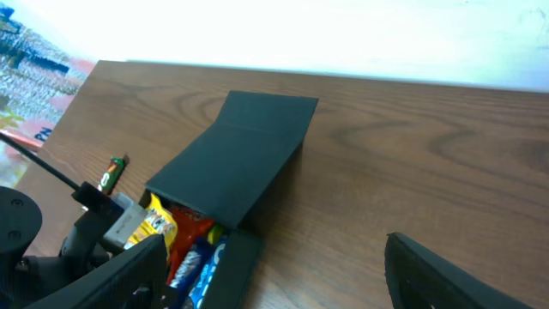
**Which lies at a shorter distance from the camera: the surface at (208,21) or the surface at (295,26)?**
Between the surface at (295,26) and the surface at (208,21), the nearer to the camera turns out to be the surface at (295,26).

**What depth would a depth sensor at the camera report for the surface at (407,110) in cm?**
Seen from the camera, the surface at (407,110) lies at a depth of 39.3 cm.

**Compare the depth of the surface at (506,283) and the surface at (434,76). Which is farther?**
Of the two, the surface at (506,283) and the surface at (434,76), the farther is the surface at (434,76).

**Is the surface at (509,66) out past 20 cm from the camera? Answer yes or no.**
yes

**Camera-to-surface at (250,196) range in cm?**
The camera sees the surface at (250,196) at a depth of 38.1 cm.

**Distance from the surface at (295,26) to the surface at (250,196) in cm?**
The vector from the surface at (250,196) to the surface at (295,26) has a length of 27.5 cm.

